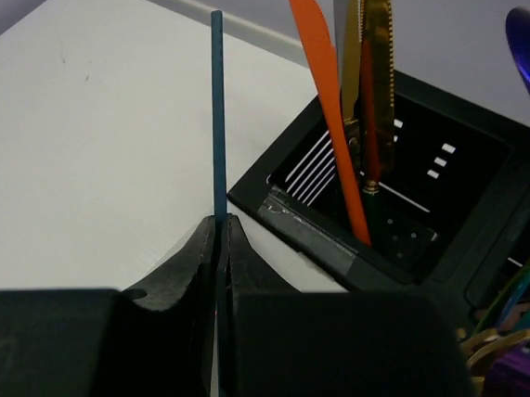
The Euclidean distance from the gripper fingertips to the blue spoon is 5.2 in.
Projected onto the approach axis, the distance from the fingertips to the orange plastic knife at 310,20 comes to 2.8 in.
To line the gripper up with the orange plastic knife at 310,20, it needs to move 1.5 in right.
